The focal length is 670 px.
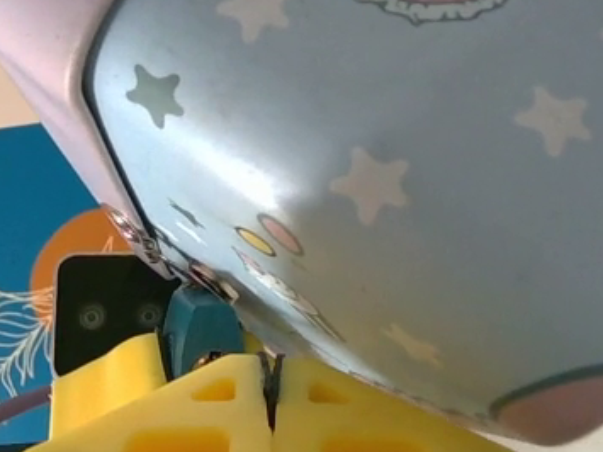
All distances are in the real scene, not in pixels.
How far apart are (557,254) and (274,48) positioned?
3.3 centimetres

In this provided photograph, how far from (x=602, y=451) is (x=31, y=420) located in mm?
607

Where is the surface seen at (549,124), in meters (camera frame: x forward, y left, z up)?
(0.063, -0.023, 0.010)

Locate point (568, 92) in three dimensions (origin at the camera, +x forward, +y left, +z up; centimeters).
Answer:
(6.4, -2.5, 1.3)

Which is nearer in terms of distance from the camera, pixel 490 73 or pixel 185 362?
pixel 490 73

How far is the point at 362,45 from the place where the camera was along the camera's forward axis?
6.3 cm

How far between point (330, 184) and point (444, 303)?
0.053 feet

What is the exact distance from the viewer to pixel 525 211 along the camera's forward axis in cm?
6.3

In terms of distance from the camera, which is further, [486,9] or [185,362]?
[185,362]

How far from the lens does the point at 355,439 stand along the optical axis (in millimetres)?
74

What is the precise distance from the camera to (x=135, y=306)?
0.215 m

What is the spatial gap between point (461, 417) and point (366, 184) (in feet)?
0.105

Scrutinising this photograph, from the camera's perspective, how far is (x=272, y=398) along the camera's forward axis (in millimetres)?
80

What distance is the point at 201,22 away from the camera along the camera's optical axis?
6.4 centimetres

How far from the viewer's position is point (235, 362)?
0.089 m

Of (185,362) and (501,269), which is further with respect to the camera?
(185,362)

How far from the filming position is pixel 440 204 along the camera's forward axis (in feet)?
0.207

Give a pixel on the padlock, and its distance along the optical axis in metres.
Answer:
(202, 325), 0.119 metres
